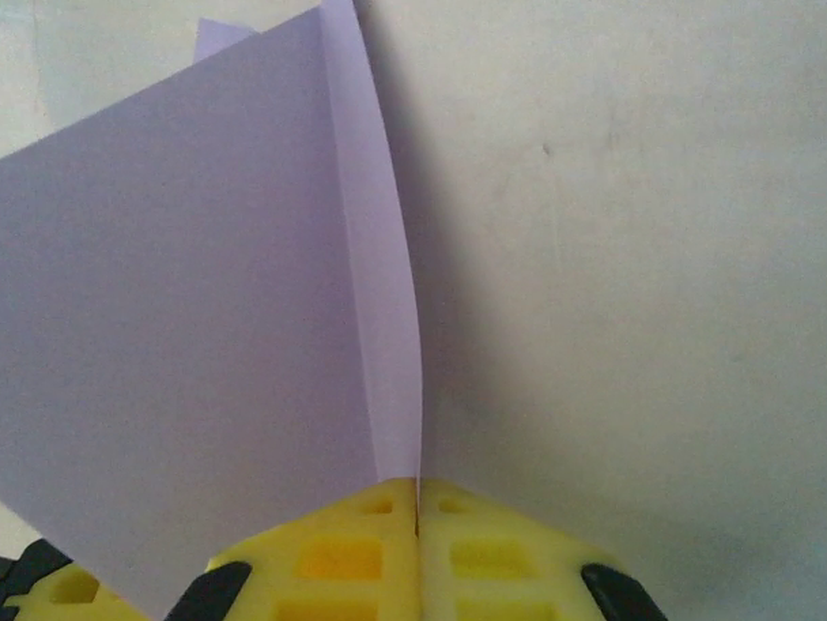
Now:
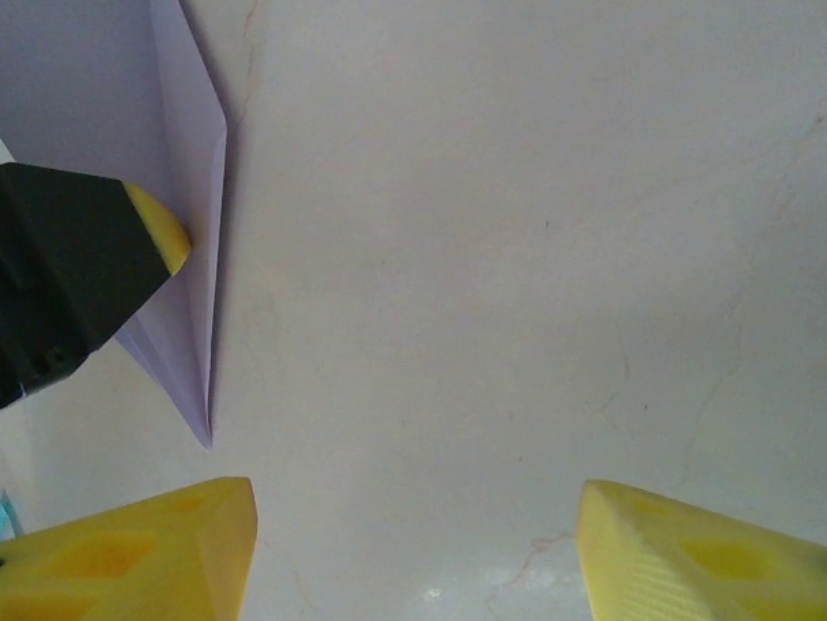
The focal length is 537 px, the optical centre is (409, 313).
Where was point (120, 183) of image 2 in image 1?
moved
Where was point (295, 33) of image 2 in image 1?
out of view
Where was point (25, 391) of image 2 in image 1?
moved
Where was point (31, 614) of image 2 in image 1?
on the gripper
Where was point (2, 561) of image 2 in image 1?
on the gripper
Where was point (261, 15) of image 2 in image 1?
out of view
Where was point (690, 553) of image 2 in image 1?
on the gripper
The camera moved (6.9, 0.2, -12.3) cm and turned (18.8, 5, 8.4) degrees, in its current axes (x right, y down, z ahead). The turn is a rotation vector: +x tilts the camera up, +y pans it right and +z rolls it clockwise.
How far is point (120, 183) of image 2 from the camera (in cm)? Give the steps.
Match in image 1: it moved, so can't triangulate
Estimated depth ≈ 18.1 cm
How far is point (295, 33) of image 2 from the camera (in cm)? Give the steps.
Match in image 1: out of view, so can't triangulate
Estimated depth ≈ 17.3 cm
